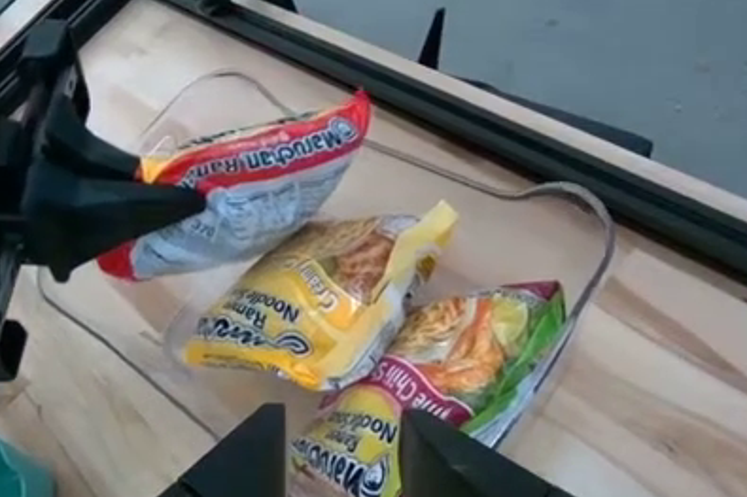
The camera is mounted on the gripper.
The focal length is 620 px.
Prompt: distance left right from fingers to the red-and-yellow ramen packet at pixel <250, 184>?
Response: 2.9 centimetres to the left to line up with the red-and-yellow ramen packet at pixel <250, 184>.

